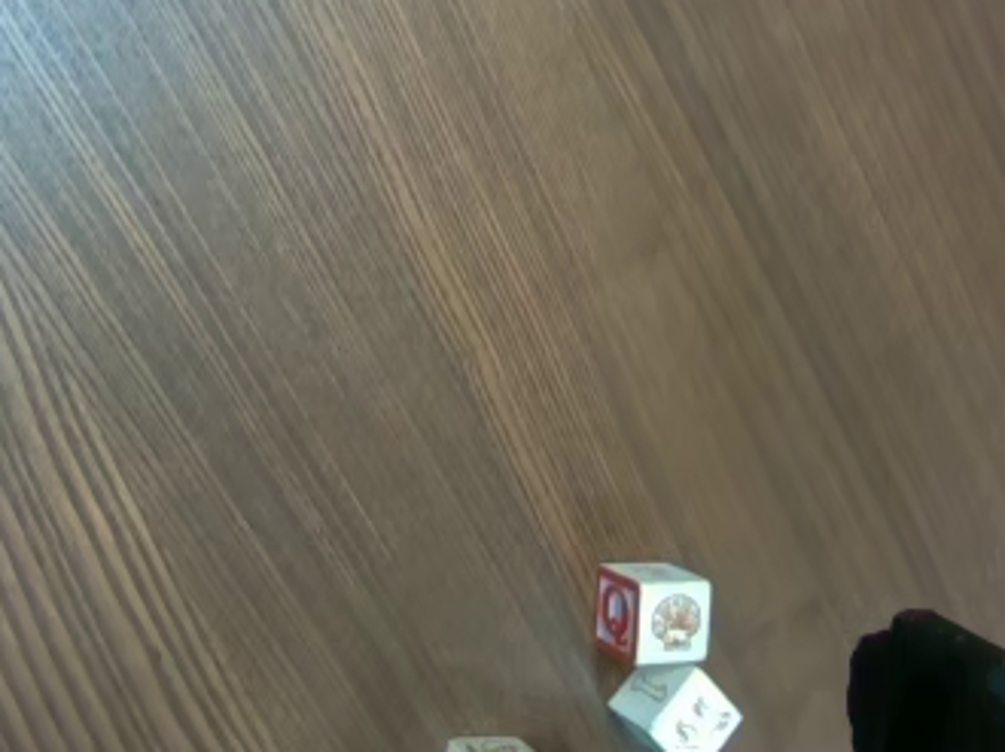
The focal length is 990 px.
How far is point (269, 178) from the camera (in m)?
0.33
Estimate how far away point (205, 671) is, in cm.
32.5
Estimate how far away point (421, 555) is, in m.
0.35
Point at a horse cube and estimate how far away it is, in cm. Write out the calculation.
Pixel: (668, 698)
Edge pixels: (653, 740), (705, 677)
Apparent span = √((705 − 653)² + (740 − 677)²) = 82 px
Real span ≈ 3.0 cm
Distance = focal length × real span ÷ apparent span = 990 × 3.0 ÷ 82 = 36.2 cm
